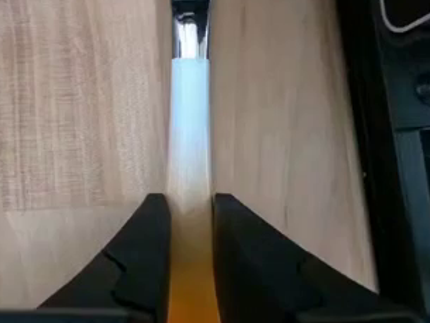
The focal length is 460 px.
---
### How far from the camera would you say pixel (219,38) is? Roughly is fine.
about 0.12 m

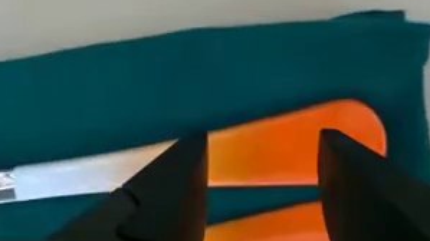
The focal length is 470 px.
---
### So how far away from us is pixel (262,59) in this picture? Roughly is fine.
about 0.12 m

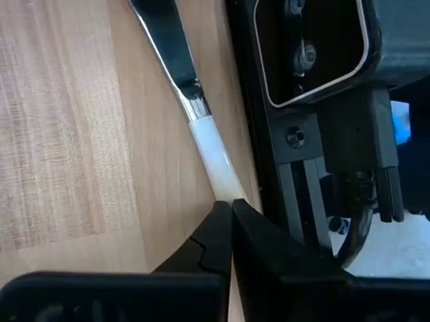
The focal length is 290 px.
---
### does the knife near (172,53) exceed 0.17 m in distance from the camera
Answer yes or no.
no

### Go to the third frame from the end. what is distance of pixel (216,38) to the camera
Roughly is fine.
about 0.12 m

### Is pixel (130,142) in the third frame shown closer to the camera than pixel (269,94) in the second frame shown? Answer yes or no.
yes

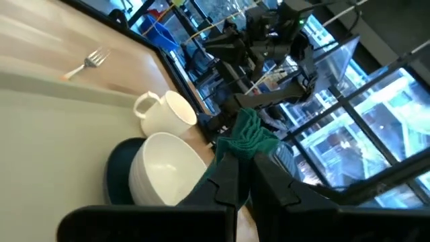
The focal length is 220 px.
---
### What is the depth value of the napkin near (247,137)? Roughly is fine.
about 0.11 m

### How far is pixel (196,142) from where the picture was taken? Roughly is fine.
about 0.63 m

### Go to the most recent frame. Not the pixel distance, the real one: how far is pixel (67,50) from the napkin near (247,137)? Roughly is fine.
about 0.45 m

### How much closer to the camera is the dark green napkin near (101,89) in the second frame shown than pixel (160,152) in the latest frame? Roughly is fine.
0.24 m

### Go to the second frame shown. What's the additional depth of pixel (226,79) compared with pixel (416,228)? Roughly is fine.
about 0.06 m

